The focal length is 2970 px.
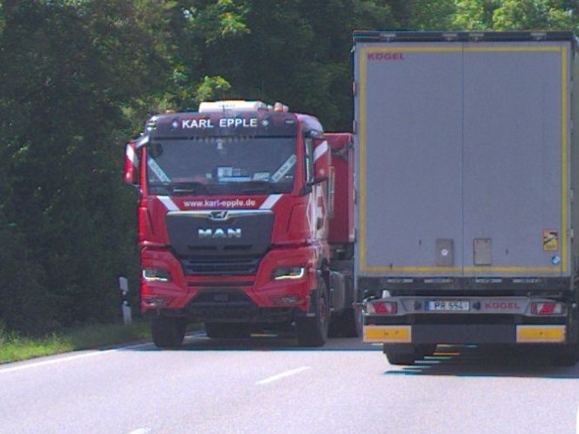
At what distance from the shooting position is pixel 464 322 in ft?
114

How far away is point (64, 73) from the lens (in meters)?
52.2

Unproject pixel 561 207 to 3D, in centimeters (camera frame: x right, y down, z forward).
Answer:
(307, -10, 3342)

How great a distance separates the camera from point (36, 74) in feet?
155

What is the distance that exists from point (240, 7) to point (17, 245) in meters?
22.6

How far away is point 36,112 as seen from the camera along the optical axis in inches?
1836

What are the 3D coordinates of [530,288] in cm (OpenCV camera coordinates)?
(273, 80, 3354)

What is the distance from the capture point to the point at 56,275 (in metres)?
47.6

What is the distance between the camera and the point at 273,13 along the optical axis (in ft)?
223

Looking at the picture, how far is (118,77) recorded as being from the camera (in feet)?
174

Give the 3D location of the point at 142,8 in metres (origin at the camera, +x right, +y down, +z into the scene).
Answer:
(-2.55, -3.59, 51.53)

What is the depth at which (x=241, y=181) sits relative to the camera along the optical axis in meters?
43.3

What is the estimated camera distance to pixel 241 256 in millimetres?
43330
